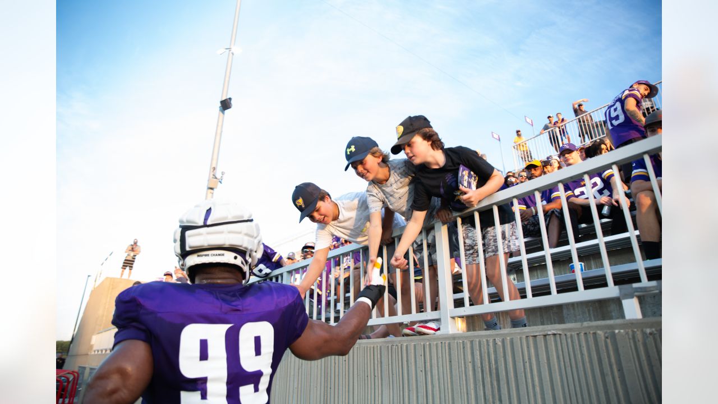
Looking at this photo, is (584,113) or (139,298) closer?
(139,298)

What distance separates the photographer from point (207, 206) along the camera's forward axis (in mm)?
1848

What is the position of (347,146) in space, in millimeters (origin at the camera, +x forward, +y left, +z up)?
(4043, 109, 523)

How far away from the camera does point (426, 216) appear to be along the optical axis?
3.93 m

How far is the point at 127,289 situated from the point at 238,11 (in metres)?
11.4

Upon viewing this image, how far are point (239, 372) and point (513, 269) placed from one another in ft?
14.8

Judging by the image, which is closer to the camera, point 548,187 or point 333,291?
point 548,187

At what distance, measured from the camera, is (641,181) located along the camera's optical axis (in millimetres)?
2977

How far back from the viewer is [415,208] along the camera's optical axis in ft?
12.1

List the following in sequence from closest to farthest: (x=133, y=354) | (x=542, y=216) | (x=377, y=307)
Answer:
(x=133, y=354), (x=542, y=216), (x=377, y=307)

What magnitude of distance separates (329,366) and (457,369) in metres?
1.75

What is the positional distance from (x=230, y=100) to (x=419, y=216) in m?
7.60

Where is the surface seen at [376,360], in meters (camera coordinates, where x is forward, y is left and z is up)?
(3.60, -0.14, -1.34)

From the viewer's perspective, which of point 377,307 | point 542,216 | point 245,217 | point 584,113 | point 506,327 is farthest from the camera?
point 584,113

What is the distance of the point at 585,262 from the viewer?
4.92 meters

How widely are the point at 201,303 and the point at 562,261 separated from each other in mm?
4759

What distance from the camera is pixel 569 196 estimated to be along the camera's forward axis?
198 inches

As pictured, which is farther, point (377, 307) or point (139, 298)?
point (377, 307)

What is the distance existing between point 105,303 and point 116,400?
1852 cm

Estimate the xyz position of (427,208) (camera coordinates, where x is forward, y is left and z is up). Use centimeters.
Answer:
(366, -58, -6)

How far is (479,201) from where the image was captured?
337cm

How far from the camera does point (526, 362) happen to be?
239cm

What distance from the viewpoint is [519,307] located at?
2.84 meters
